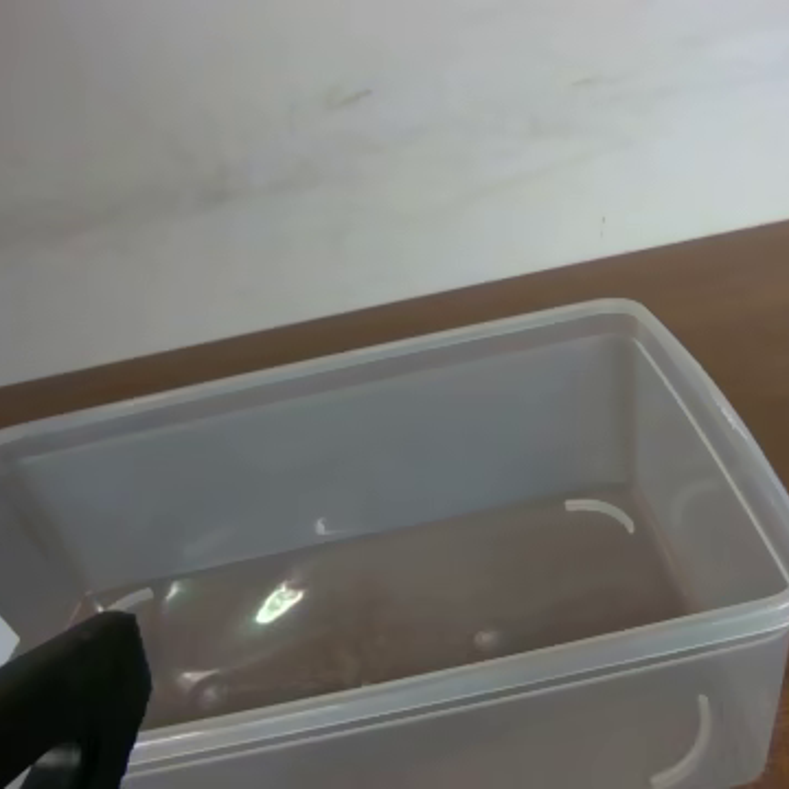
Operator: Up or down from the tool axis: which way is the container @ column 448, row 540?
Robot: Down
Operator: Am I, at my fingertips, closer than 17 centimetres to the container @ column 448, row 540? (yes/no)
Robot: No
